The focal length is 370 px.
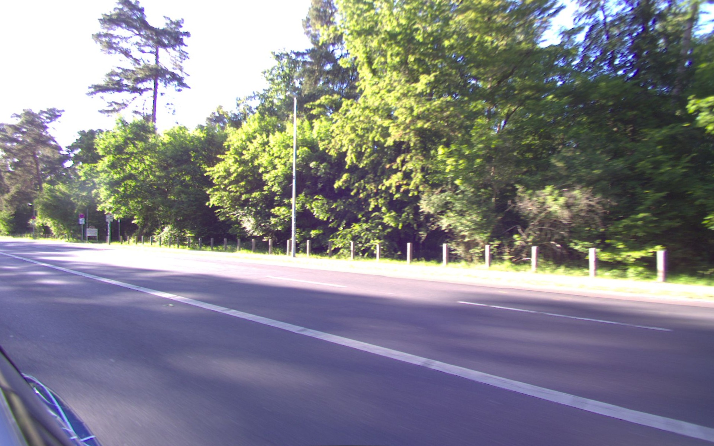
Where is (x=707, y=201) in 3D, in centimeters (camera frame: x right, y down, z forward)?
(1289, -73, 1344)

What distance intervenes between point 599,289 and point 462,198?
25.8ft

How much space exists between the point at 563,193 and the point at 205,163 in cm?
2848

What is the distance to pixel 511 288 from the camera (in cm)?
863

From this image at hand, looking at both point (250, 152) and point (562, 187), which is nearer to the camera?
point (562, 187)

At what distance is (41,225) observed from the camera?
185 ft

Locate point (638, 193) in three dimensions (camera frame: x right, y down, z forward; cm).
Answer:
(1097, -103, 1418)

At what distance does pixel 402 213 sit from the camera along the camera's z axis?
17737mm

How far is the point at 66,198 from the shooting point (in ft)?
173

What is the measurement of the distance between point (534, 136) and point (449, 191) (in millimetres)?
4544

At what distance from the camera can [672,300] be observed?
714cm

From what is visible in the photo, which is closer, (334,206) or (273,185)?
(334,206)

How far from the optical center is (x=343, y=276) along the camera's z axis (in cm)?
1116

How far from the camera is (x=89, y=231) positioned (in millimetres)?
45649

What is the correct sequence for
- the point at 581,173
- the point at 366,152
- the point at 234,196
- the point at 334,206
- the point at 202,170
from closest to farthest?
the point at 581,173
the point at 334,206
the point at 366,152
the point at 234,196
the point at 202,170

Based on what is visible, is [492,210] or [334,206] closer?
[492,210]

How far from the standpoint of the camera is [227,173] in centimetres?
2474

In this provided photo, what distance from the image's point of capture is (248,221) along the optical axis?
23.9m

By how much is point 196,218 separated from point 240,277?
21.4 meters

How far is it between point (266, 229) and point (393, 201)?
28.7 ft

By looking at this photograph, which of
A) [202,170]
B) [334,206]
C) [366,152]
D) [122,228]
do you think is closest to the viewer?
[334,206]

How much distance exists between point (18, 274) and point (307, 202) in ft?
41.3

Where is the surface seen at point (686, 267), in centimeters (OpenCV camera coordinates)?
(1068, 142, 1182)
